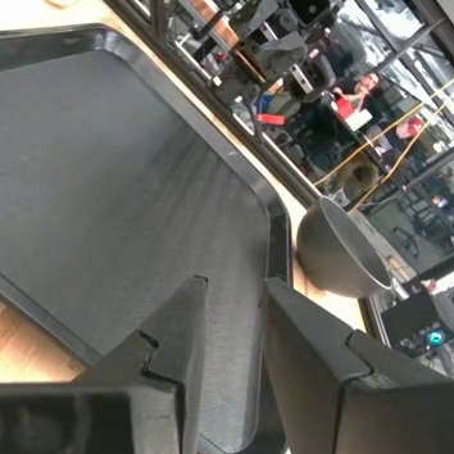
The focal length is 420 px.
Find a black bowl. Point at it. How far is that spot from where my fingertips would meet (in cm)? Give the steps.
Where the fingertips would meet: at (243, 303), depth ≈ 10.9 cm
Black bowl: at (344, 250), depth ≈ 49.7 cm
Ahead = object depth - fingertip depth = 49.7 - 10.9 = 38.8 cm
Right of the fingertips ≈ 15.8 cm
Down from the fingertips ≈ 0.4 cm
Straight-line distance = √(ahead² + right² + down²) = √(38.8² + 15.8² + 0.4²) = 41.9 cm
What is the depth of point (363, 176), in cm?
330.2
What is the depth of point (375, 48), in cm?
291.4
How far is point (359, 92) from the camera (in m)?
3.061
